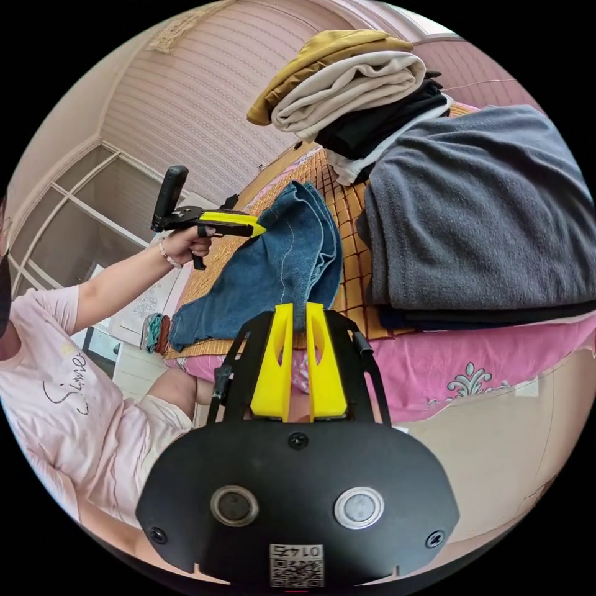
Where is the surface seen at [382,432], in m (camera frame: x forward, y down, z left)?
(0.043, 0.041, -0.027)

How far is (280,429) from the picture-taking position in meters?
0.05

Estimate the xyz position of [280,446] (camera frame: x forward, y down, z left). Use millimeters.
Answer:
(42, 43, 6)

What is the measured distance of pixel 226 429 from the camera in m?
0.04

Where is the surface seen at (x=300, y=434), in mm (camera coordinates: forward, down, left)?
(46, 41, 0)

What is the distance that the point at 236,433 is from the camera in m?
0.04

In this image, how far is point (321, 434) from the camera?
0.149 feet

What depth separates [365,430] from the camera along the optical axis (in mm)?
45

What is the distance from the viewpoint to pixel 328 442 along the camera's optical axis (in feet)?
0.14

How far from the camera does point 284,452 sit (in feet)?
0.13

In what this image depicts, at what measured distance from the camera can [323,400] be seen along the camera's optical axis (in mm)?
62

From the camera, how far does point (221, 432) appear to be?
0.04 m
